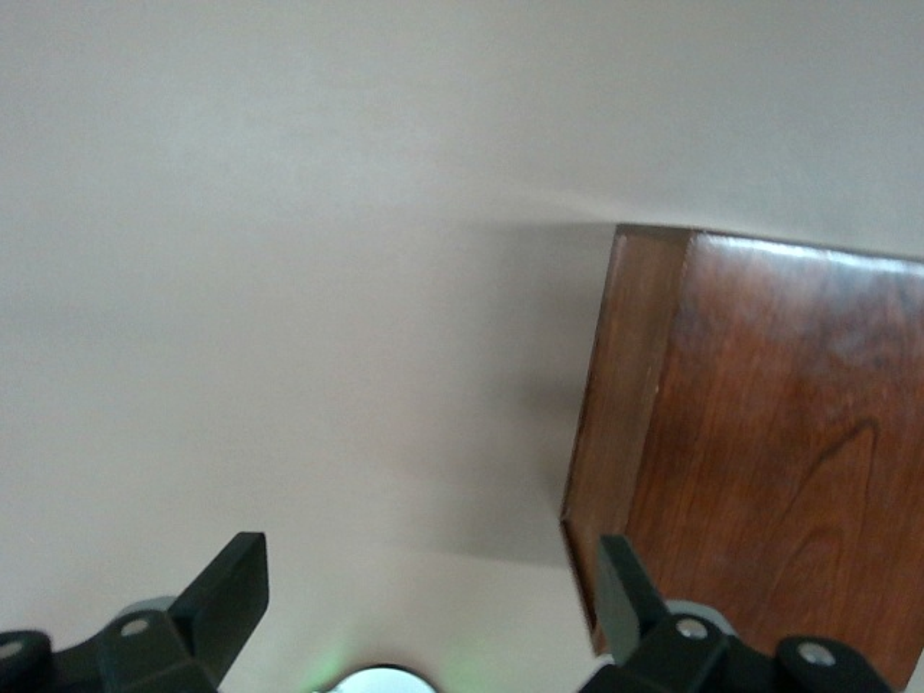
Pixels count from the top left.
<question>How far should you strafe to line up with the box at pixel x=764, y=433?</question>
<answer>It's 226 millimetres to the right.</answer>
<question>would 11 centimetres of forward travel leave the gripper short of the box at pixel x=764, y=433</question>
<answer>yes</answer>
